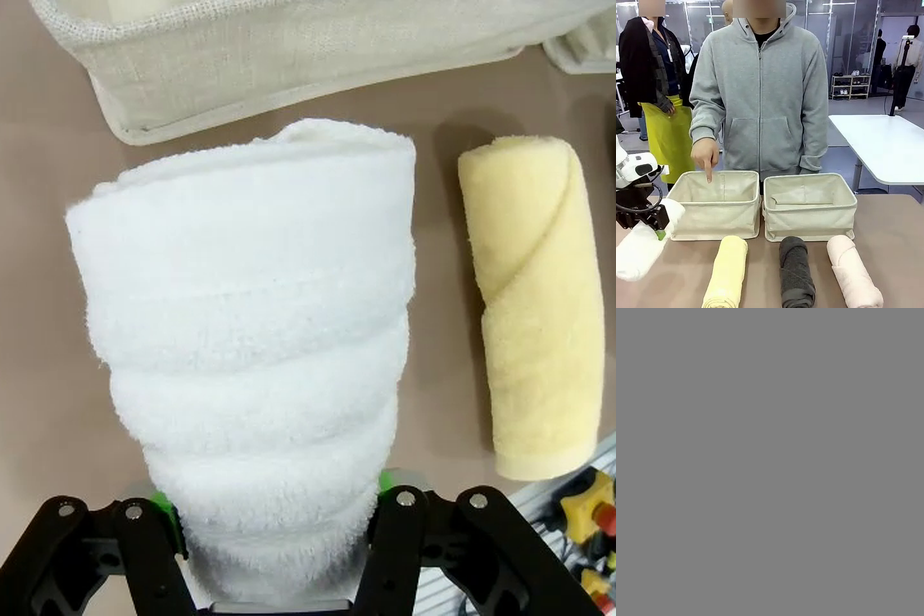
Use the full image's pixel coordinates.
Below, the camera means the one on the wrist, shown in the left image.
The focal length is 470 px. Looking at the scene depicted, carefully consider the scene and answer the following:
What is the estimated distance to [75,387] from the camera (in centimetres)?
24.9

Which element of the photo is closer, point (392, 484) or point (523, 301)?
point (392, 484)

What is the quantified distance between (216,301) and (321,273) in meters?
0.018

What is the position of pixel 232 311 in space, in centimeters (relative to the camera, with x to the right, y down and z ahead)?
(-1.2, 0.1, 7.7)

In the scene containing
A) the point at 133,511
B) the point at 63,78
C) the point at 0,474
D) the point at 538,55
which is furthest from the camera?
the point at 538,55

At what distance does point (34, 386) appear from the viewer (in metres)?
0.242

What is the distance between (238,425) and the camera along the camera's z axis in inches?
3.31

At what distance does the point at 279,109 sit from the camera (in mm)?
250

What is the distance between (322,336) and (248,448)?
0.027 metres

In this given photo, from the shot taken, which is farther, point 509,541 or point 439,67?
point 439,67

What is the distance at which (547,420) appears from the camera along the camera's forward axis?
25.5 centimetres

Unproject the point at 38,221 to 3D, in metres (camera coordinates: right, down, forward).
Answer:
(-0.151, -0.050, 0.229)

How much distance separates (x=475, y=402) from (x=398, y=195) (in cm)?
26.7

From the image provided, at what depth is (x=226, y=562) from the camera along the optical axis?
0.099m

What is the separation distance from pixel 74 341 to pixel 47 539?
18.4 cm

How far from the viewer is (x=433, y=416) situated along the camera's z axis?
308 millimetres

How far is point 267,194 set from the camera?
72 millimetres
